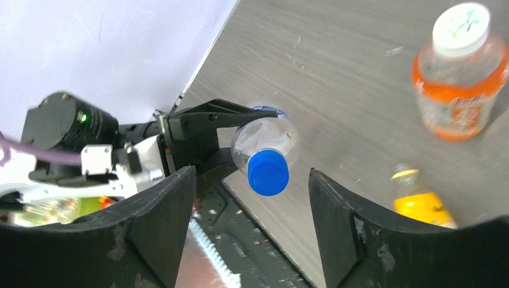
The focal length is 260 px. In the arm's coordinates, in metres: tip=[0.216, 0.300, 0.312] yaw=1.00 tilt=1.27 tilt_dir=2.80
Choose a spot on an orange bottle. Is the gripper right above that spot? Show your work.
Orange bottle: pixel (460, 67)
Where the gripper would land: (287, 184)
Error right in the picture ≈ 0.115 m
Error up in the picture ≈ 0.086 m
Picture right, in the arm's axes = (cos(yaw), sin(yaw)) = (cos(1.00), sin(1.00)) = (0.540, 0.841)
Picture up, in the arm's axes = (-sin(yaw), cos(yaw)) = (-0.841, 0.540)
Move = error right * picture right + error up * picture up = 0.115 * (0.540, 0.841) + 0.086 * (-0.841, 0.540) = (-0.010, 0.143) m
Goal = tip + move = (0.216, 0.300) + (-0.010, 0.143) = (0.206, 0.443) m
Length of the move = sqrt((-0.010)^2 + 0.143^2) = 0.143 m
Lined up (within 0.02 m)? 0.143 >= 0.02, so no
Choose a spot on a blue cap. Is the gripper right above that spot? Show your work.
Blue cap: pixel (268, 166)
Where the gripper would land: (287, 184)
Error right in the picture ≈ -0.010 m
Error up in the picture ≈ 0.012 m
Picture right, in the arm's axes = (cos(yaw), sin(yaw)) = (cos(1.00), sin(1.00)) = (0.540, 0.841)
Picture up, in the arm's axes = (-sin(yaw), cos(yaw)) = (-0.841, 0.540)
Move = error right * picture right + error up * picture up = -0.010 * (0.540, 0.841) + 0.012 * (-0.841, 0.540) = (-0.015, -0.002) m
Goal = tip + move = (0.216, 0.300) + (-0.015, -0.002) = (0.201, 0.298) m
Length of the move = sqrt((-0.015)^2 + (-0.002)^2) = 0.015 m
Lined up (within 0.02 m)? 0.015 < 0.02, so yes
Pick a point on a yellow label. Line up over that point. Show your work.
Yellow label: pixel (421, 206)
Where the gripper would land: (287, 184)
Error right in the picture ≈ 0.063 m
Error up in the picture ≈ -0.005 m
Picture right, in the arm's axes = (cos(yaw), sin(yaw)) = (cos(1.00), sin(1.00)) = (0.540, 0.841)
Picture up, in the arm's axes = (-sin(yaw), cos(yaw)) = (-0.841, 0.540)
Move = error right * picture right + error up * picture up = 0.063 * (0.540, 0.841) + (-0.005) * (-0.841, 0.540) = (0.038, 0.050) m
Goal = tip + move = (0.216, 0.300) + (0.038, 0.050) = (0.254, 0.350) m
Length of the move = sqrt(0.038^2 + 0.050^2) = 0.063 m
Lined up already (within 0.02 m)? 0.063 >= 0.02, so no
